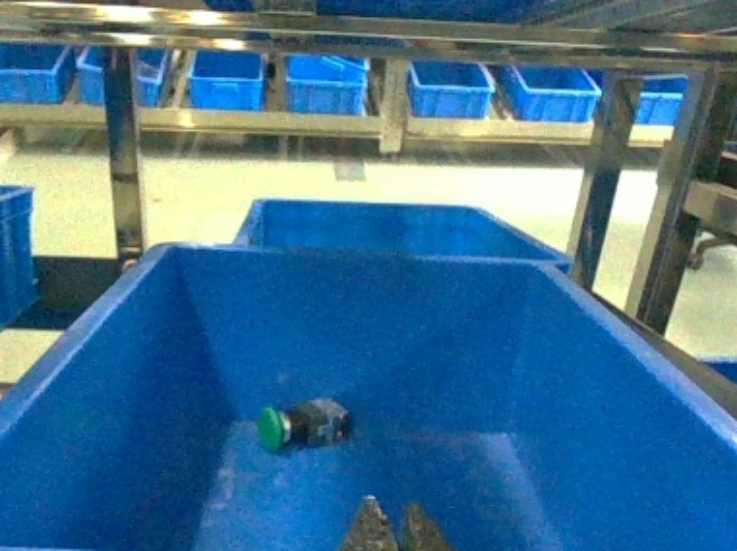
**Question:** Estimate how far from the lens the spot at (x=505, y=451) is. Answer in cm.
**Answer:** Approx. 70.7cm

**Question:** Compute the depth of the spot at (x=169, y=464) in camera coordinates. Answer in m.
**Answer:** Approx. 0.611m

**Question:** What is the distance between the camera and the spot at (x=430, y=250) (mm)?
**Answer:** Approx. 1166mm

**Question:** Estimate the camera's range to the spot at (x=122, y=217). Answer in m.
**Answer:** Approx. 1.063m

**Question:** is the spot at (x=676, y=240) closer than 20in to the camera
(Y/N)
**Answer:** N

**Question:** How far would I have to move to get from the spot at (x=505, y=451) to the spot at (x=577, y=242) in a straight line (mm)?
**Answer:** Approx. 524mm

